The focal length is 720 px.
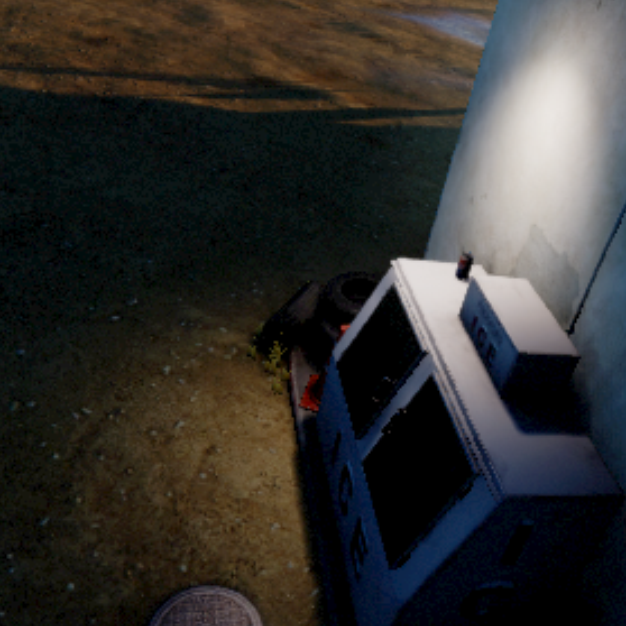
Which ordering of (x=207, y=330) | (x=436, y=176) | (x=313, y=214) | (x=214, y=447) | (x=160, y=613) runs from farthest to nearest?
(x=436, y=176), (x=313, y=214), (x=207, y=330), (x=214, y=447), (x=160, y=613)

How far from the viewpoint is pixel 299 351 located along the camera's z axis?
6.20 m

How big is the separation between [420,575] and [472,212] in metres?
2.65

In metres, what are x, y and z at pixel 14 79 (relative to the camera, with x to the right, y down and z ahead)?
(-4.47, -3.53, 11.04)

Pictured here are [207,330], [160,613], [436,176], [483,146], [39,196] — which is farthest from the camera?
[436,176]

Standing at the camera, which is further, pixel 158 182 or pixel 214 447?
pixel 158 182

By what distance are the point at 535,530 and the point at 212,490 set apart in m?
2.43

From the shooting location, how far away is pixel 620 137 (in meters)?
3.42

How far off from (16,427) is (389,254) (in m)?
4.50

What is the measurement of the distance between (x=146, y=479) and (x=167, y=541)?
536 millimetres

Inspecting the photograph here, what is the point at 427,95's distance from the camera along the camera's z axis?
13911 millimetres

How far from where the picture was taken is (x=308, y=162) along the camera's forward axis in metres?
10.3

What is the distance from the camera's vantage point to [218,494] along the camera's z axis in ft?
16.2

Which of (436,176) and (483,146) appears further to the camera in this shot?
(436,176)

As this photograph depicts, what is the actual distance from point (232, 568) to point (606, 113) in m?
3.39

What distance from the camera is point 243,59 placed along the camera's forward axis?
1383 cm

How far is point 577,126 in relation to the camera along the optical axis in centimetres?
380

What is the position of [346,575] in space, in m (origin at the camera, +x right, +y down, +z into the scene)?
(0.22, 1.60, 4.43)

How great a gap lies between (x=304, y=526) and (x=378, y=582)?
3.51ft

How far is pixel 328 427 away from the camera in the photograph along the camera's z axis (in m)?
5.05

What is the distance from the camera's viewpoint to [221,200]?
8792 millimetres

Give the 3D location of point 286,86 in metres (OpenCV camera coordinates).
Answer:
(-0.46, -4.09, 12.91)

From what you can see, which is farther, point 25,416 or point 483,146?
point 25,416
